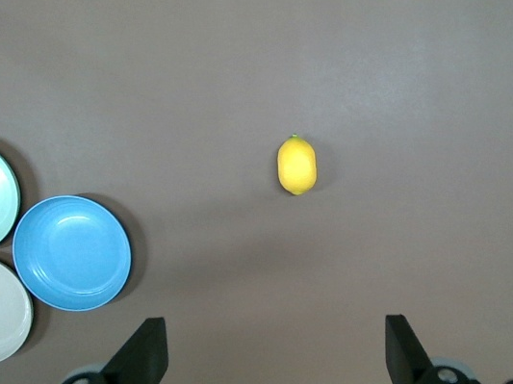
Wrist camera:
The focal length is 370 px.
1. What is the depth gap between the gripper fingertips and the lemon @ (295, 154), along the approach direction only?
About 15.6 inches
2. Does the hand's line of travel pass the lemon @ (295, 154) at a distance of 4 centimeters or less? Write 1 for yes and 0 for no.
0
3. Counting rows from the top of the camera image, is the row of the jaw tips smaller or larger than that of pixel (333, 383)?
Smaller
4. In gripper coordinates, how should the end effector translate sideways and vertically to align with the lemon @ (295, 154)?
Right: 0.2 inches; up: 2.4 inches
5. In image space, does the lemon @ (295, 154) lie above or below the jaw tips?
Above
